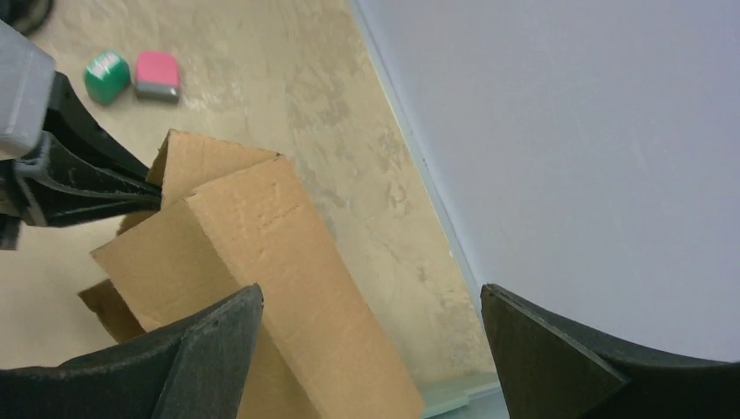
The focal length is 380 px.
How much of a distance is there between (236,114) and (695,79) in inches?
19.38

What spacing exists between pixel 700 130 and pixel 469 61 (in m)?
0.275

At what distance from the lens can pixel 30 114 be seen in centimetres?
12.5

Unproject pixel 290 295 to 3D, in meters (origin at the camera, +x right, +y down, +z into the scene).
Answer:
(-0.046, 0.043, 0.200)

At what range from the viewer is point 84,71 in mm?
403

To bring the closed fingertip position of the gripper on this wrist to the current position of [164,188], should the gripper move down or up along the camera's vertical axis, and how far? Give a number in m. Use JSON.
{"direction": "up", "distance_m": 0.039}

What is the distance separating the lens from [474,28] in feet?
1.633

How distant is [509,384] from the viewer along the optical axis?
0.119 m

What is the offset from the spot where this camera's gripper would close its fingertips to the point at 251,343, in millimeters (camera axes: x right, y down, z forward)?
(-42, 19, -15)

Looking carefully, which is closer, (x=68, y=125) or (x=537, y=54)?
(x=68, y=125)

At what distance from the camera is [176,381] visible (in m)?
0.083

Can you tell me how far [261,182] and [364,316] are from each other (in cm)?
10.8

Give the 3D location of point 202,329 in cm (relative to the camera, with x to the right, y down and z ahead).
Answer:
(-4.5, 2.9, 9.7)

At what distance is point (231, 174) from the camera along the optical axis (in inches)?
7.49

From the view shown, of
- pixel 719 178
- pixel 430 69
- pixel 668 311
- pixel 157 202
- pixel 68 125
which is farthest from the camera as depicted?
pixel 430 69

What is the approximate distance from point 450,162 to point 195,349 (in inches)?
21.65

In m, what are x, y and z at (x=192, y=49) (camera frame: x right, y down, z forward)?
(-0.229, -0.205, 0.466)

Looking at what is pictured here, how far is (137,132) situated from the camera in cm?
41.8

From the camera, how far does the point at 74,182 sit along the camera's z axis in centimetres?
19.0

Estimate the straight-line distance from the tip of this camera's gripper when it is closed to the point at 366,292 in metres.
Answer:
0.383

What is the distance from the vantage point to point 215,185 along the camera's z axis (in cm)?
18.0

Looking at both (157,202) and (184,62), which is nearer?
(157,202)

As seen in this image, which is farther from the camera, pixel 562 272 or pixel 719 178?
pixel 562 272

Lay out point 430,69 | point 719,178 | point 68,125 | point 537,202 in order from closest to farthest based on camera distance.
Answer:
point 68,125 < point 719,178 < point 537,202 < point 430,69

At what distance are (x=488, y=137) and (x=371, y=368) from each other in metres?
0.398

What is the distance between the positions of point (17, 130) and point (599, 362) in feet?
0.574

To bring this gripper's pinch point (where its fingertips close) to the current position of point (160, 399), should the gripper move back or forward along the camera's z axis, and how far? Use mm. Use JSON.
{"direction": "back", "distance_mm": 71}
